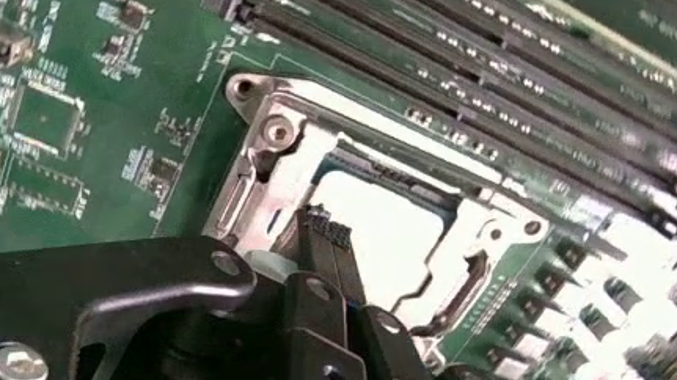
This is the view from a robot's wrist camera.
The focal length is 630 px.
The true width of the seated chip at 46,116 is 1.7 cm.
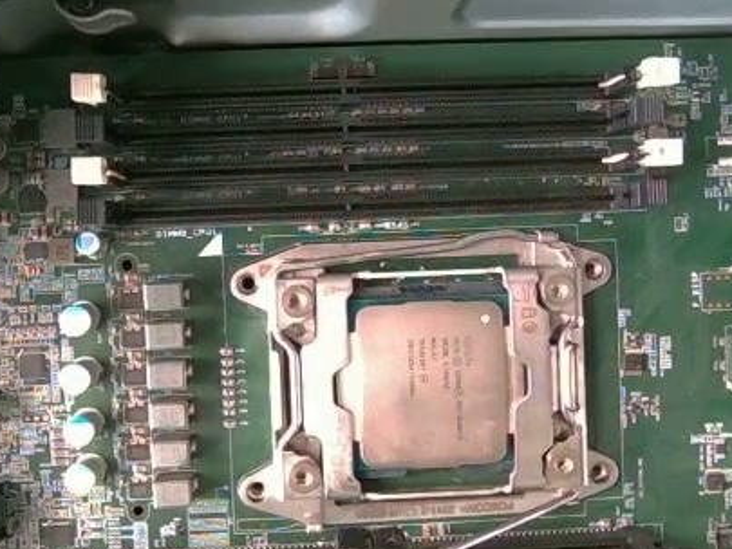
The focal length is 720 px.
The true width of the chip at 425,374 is 4.4 cm.
